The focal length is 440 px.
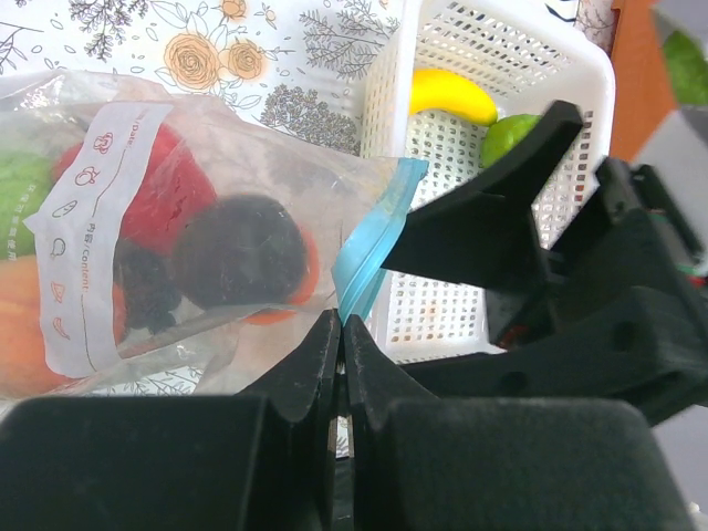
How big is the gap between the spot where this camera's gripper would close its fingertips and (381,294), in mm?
161

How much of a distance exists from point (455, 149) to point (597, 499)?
0.459m

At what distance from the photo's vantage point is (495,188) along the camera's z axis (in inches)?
7.49

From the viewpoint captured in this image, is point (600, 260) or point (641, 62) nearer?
point (600, 260)

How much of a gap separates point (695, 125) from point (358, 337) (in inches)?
4.85

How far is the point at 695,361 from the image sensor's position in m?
0.091

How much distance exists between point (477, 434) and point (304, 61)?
1.253ft

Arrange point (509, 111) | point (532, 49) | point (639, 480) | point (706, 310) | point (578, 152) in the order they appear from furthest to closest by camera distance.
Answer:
point (509, 111)
point (578, 152)
point (532, 49)
point (706, 310)
point (639, 480)

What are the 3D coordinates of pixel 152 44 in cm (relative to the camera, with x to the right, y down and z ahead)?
(-13.6, -15.9, 30.3)

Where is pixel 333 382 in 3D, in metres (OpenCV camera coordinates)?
(-0.002, 0.022, 0.086)

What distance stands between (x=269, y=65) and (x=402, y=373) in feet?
1.066

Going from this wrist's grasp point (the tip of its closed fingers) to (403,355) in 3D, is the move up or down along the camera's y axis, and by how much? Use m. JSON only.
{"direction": "down", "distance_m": 0.072}

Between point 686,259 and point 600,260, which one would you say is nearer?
point 686,259

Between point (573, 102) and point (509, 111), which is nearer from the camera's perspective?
point (573, 102)

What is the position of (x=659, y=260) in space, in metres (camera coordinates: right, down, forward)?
(0.085, -0.002, 0.115)

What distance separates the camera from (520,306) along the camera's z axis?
18.6 cm

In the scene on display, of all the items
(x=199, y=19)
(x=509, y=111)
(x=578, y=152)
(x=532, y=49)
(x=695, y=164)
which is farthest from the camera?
(x=509, y=111)

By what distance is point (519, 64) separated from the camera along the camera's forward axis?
16.07 inches

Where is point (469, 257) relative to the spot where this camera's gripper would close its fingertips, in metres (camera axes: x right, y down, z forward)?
(0.064, -0.024, 0.070)

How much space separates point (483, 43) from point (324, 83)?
0.466 ft

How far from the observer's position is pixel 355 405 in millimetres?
74

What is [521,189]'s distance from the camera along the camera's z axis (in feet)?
0.622

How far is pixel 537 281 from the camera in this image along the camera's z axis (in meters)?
0.178

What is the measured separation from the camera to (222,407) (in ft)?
0.110

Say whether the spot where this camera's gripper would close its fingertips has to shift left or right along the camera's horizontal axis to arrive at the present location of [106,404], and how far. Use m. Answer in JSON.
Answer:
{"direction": "left", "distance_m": 0.017}

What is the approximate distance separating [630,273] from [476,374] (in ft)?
0.175

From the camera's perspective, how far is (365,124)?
0.386m
